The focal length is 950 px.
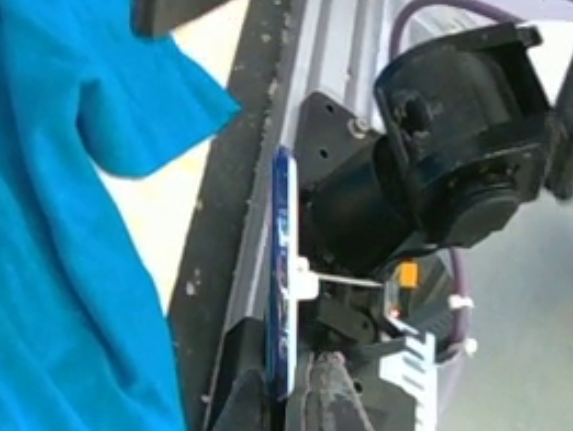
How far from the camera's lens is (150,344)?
410mm

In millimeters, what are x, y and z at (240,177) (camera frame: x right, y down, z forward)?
(-25, -20, 521)

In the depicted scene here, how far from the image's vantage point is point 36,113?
1.344 feet

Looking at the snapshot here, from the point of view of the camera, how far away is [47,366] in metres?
0.377

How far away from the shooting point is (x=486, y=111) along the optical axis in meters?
0.431

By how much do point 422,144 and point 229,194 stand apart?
0.120m

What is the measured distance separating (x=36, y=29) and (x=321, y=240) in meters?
0.178

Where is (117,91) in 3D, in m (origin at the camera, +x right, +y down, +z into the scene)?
(-0.077, -0.056, 0.434)

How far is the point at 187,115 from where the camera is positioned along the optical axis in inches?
19.97

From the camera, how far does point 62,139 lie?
1.337 ft

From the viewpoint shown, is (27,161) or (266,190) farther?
(266,190)

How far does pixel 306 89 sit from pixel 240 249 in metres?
0.144

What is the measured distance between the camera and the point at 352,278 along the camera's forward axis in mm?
508

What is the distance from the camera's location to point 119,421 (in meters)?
0.381

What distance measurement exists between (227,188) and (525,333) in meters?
0.236

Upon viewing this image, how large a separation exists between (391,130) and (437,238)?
0.055 meters

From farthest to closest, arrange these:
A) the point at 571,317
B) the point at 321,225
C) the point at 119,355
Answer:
the point at 571,317 > the point at 321,225 > the point at 119,355

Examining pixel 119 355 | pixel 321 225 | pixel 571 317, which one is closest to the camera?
pixel 119 355

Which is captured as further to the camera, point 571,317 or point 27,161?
point 571,317

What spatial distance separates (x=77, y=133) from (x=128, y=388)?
0.111 m

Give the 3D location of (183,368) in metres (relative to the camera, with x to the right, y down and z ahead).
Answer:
(-0.047, 0.070, 0.432)

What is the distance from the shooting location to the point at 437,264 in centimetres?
58.1
